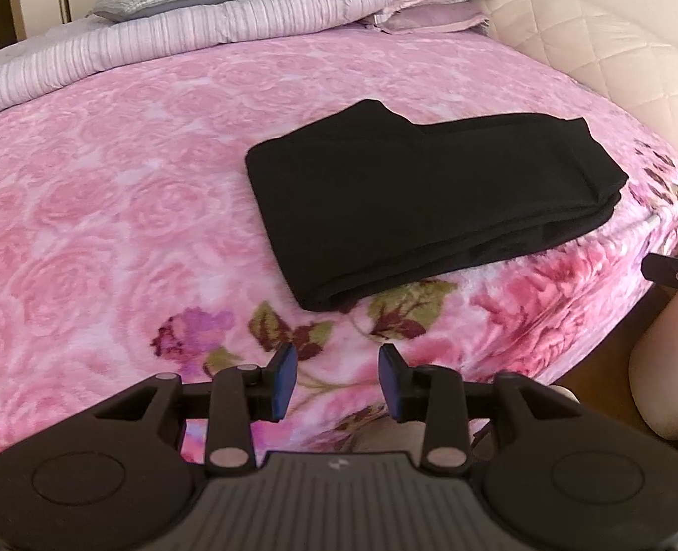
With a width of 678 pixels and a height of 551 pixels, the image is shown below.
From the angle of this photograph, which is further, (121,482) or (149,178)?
(149,178)

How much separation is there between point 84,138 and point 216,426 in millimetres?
594

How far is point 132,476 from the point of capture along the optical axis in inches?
2.05

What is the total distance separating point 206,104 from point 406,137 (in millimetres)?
340

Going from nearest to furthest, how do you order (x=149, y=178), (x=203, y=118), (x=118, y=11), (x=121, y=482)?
(x=121, y=482), (x=149, y=178), (x=203, y=118), (x=118, y=11)

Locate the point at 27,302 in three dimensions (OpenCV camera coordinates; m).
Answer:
(-0.284, 0.027, 0.252)

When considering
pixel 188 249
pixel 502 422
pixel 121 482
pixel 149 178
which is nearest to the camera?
pixel 121 482

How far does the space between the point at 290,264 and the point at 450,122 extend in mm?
310

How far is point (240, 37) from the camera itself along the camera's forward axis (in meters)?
0.74

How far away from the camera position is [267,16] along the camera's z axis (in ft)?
2.40

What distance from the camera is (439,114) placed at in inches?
21.43

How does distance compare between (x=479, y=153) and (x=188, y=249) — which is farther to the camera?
(x=479, y=153)

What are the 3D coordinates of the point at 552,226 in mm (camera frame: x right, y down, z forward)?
(219, -49, 335)

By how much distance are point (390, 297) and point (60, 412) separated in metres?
0.27

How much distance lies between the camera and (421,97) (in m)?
0.59

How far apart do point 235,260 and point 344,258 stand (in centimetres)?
9.2

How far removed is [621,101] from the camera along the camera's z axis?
70.0 cm

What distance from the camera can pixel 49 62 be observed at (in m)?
0.55

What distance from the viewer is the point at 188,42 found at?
0.69m

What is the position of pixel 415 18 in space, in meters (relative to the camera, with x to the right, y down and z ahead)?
(0.232, -0.767, 0.908)

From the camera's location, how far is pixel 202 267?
0.30 metres

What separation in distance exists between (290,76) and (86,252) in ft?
1.63
